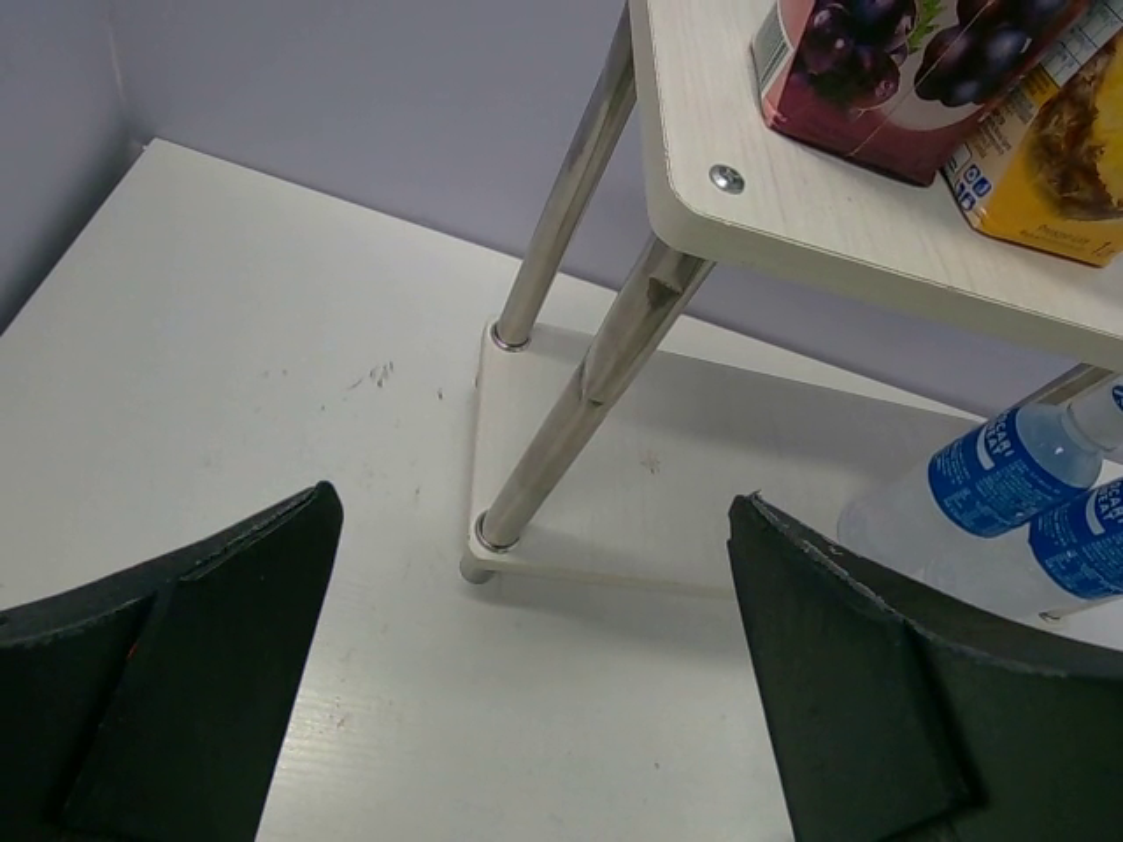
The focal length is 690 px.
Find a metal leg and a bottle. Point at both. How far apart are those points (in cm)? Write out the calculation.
Metal leg: pixel (609, 106), depth: about 35.3 cm
Bottle: pixel (1036, 456), depth: about 38.7 cm
Difference across the image: about 30.6 cm
Depth difference = 38.7 - 35.3 = 3.4 cm
Straight-line distance = sqrt(difference across the image^2 + depth difference^2) = sqrt(30.6^2 + 3.4^2) = 30.8 cm
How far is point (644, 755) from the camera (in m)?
0.46
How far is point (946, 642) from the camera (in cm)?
7.1
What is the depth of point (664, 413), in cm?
52.9
